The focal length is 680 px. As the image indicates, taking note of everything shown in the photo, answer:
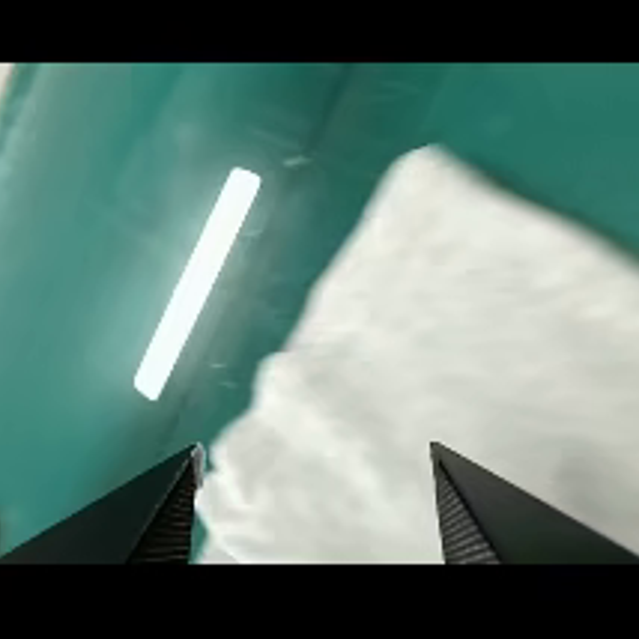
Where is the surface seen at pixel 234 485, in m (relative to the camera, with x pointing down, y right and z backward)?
(0.072, -0.037, -0.292)

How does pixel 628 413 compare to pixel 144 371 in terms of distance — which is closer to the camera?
pixel 628 413

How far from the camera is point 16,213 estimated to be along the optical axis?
453mm

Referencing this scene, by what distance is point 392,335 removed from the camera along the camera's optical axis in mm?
259

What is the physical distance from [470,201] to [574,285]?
5.0 centimetres

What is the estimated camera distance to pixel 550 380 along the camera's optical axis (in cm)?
22.2

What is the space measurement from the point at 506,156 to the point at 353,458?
0.400ft

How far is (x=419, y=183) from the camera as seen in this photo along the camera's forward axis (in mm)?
265

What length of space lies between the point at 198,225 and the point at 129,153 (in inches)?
3.20

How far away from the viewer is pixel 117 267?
374 millimetres

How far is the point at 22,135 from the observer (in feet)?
1.530

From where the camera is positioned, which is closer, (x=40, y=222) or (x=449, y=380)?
(x=449, y=380)

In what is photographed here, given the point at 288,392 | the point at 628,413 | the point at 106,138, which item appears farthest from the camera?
the point at 106,138

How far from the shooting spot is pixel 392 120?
11.06 inches

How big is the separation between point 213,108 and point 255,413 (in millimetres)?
160

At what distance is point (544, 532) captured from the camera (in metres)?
0.115

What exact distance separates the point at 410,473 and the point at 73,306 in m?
0.240

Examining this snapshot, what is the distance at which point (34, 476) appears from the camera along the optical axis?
386mm

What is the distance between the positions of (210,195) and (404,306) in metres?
0.130

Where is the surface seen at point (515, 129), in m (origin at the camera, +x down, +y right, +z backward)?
(-0.066, 0.068, -0.248)

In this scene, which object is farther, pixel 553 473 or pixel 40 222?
pixel 40 222

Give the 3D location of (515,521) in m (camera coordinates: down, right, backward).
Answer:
(0.035, 0.034, -0.120)

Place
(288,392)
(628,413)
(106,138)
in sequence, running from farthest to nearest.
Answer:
1. (106,138)
2. (288,392)
3. (628,413)
